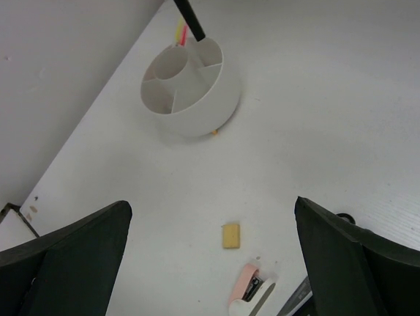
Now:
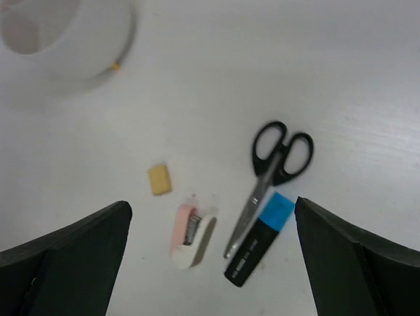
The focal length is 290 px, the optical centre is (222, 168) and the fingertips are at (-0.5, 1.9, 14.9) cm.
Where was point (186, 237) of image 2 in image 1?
[246, 294]
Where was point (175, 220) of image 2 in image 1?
[239, 276]
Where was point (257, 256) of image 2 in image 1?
out of view
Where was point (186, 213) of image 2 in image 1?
[250, 273]
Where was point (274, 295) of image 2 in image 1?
out of view
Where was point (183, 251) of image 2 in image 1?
[240, 306]
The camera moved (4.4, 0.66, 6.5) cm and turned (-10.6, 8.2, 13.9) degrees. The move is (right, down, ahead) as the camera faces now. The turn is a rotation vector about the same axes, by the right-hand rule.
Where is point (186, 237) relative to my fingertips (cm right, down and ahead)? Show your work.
Match in image 1: (246, 294)
Lens distortion: small
Without the rotation = (246, 294) rotated by (10.6, -8.2, -13.9) degrees = (226, 230)
Shift in x = 226 - 186 = 40 px
Pixels from centre = 226 - 222 = 4 px
Depth = (focal length * move right - pixels from centre * move ahead) / shift = (290 * 4.4 - 4 * 6.5) / 40 = (1276 - 26) / 40 = 1250 / 40 = 31.2 cm
Right of the camera = (x - centre x) * depth / focal length = (186 - 222) * 31.2 / 290 = -3.9 cm
Down from the camera = (y - centre y) * depth / focal length = (237 - 168) * 31.2 / 290 = 7.4 cm
From the fingertips = (right, down, depth) - fingertips = (-3.9, 7.4, 31.2) - (-0.5, 1.9, 14.9) = (-3.4, 5.5, 16.3) cm
Between the fingers? no
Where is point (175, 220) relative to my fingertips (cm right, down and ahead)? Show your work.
Match in image 1: (239, 276)
Lens distortion: small
Without the rotation = (239, 276) rotated by (10.6, -8.2, -13.9) degrees = (216, 216)
Shift in x = 216 - 175 = 41 px
Pixels from centre = 216 - 222 = -6 px
Depth = (focal length * move right - pixels from centre * move ahead) / shift = (290 * 4.4 - (-6) * 6.5) / 41 = (1276 - (-39)) / 41 = 1315 / 41 = 32.1 cm
Right of the camera = (x - centre x) * depth / focal length = (175 - 222) * 32.1 / 290 = -5.2 cm
Down from the camera = (y - centre y) * depth / focal length = (220 - 168) * 32.1 / 290 = 5.8 cm
From the fingertips = (right, down, depth) - fingertips = (-5.2, 5.8, 32.1) - (-0.5, 1.9, 14.9) = (-4.7, 3.9, 17.2) cm
Between the fingers? no
